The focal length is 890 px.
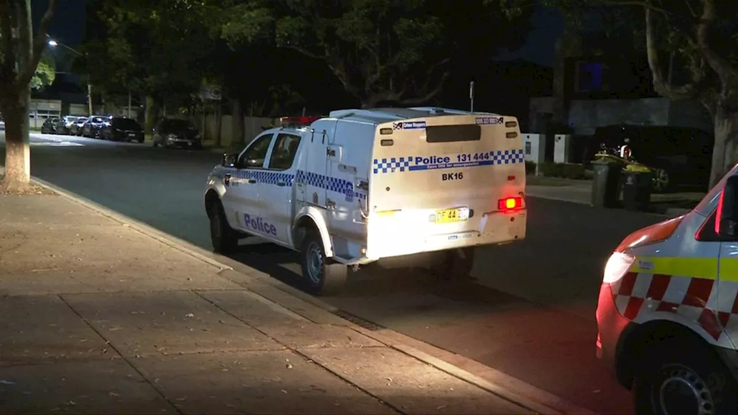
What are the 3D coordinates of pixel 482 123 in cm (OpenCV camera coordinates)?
(125, -92, 973)

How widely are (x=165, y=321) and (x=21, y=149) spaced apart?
1221 cm

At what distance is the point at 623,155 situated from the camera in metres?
22.6

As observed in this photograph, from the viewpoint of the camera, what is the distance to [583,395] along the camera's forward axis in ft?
21.5

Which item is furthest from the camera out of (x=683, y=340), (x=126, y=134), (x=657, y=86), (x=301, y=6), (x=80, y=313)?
(x=126, y=134)

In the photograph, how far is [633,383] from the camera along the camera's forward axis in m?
5.49

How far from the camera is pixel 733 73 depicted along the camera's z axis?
1761cm

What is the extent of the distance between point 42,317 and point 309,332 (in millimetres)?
2378

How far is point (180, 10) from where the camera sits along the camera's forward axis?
124 ft

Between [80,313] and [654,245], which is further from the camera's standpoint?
[80,313]

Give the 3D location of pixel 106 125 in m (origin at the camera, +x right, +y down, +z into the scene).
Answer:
(-15.87, -4.97, 53.81)

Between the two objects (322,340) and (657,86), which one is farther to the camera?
(657,86)

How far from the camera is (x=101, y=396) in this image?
227 inches

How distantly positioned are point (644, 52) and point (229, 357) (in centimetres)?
2766

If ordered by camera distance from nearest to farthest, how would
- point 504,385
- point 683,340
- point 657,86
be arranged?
point 683,340
point 504,385
point 657,86

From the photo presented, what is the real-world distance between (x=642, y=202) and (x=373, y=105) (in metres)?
16.6

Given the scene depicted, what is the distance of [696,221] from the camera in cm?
501

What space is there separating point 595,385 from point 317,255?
13.2 feet

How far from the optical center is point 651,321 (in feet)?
17.0

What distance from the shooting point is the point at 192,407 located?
18.5 ft

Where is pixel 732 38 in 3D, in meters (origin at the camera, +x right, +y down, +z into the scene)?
(8.12, -3.77, 19.89)

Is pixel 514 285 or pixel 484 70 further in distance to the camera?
pixel 484 70

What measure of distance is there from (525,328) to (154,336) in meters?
3.48
